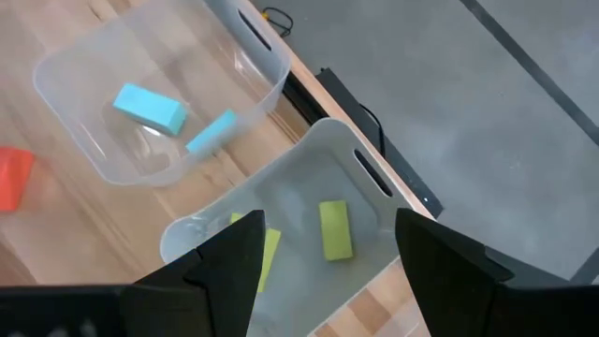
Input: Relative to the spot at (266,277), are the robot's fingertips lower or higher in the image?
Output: higher
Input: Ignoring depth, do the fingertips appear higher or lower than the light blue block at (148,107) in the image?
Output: lower
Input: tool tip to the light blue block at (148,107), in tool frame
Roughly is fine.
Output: 0.17 m left / 0.01 m up / 0.22 m forward
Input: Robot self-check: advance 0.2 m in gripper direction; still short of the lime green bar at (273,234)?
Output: no
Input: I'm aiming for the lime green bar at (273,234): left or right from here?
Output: left
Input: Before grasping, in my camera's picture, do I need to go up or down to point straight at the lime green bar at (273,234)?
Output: down
